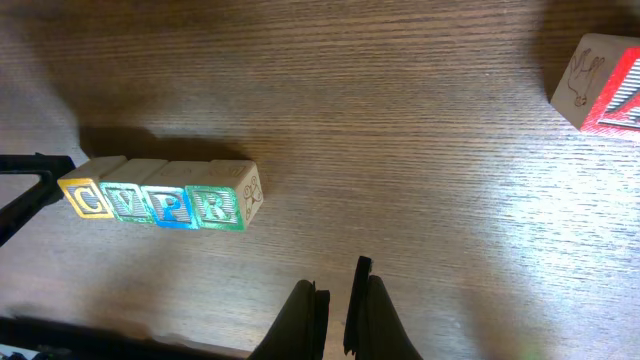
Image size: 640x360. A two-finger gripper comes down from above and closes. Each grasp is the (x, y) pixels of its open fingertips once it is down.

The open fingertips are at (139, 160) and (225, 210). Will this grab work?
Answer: No

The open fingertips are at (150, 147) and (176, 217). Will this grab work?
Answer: Yes

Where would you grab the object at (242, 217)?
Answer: [[148, 224], [149, 128]]

